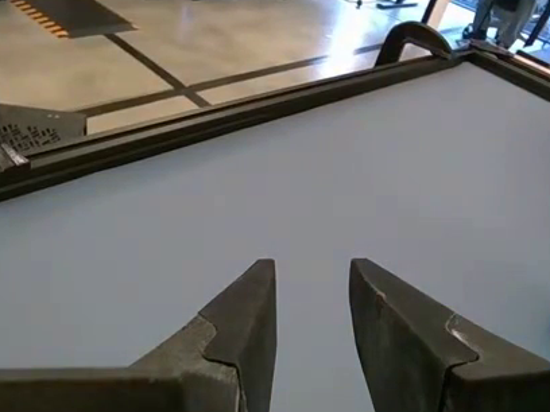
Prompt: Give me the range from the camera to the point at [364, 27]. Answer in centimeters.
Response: 368.8 centimeters

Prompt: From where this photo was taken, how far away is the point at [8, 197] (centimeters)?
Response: 25.9 centimeters

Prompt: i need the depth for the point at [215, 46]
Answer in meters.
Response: 2.700 meters

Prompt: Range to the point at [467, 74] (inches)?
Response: 25.7 inches

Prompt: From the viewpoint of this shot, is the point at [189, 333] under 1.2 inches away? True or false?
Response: false

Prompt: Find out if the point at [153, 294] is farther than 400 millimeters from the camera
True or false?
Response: false

